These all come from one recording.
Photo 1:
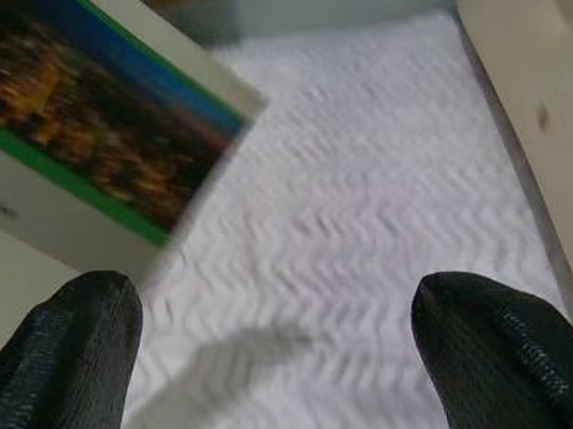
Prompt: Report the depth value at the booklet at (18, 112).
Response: About 27 cm.

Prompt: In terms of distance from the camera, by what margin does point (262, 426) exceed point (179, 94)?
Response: About 6 cm.

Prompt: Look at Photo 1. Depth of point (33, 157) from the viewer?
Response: About 28 cm.

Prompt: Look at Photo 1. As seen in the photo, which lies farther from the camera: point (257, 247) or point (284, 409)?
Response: Point (257, 247).

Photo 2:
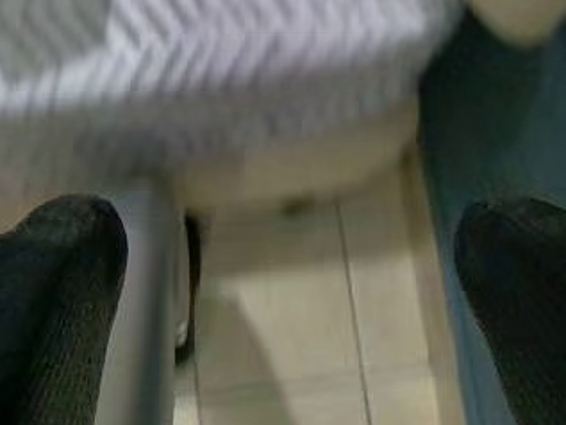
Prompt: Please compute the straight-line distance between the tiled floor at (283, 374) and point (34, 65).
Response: About 52 cm.

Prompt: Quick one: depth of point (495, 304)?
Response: About 10 cm.

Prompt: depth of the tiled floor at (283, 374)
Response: About 83 cm.

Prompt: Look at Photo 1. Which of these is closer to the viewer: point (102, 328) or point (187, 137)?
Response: Point (102, 328).

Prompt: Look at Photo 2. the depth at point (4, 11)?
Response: About 40 cm.

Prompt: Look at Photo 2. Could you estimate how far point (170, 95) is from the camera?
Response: About 42 cm.

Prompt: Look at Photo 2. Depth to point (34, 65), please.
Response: About 41 cm.

